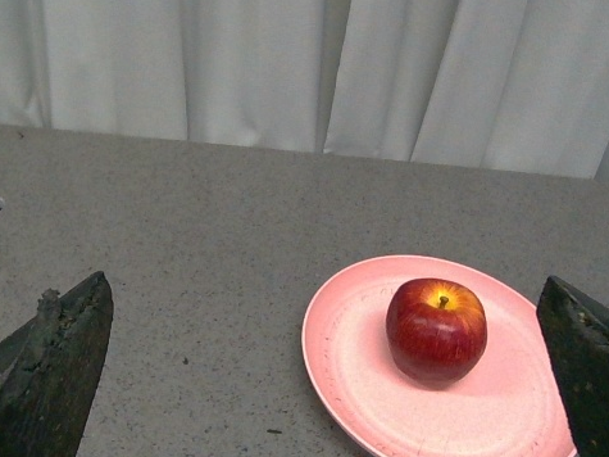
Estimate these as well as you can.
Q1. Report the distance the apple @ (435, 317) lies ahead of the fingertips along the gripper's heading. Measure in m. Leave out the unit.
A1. 0.207

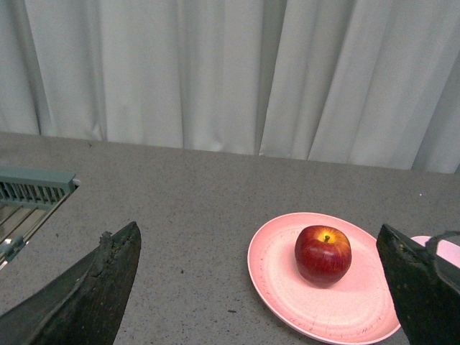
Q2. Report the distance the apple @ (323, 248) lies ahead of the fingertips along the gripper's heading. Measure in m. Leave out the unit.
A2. 0.204

